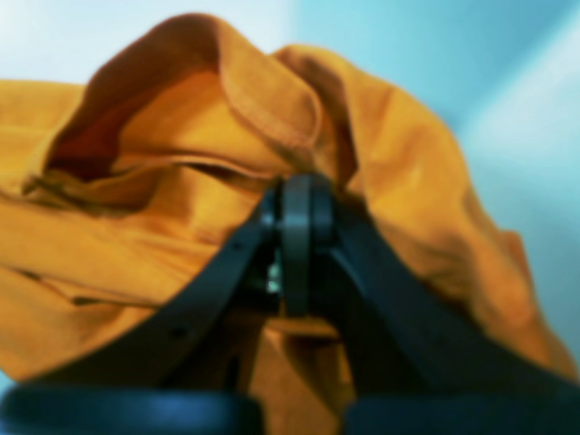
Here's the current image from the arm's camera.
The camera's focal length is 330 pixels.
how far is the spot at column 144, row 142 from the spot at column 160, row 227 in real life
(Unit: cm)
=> 3.5
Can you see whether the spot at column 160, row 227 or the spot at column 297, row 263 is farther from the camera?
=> spot at column 160, row 227
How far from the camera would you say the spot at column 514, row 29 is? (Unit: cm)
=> 10.1
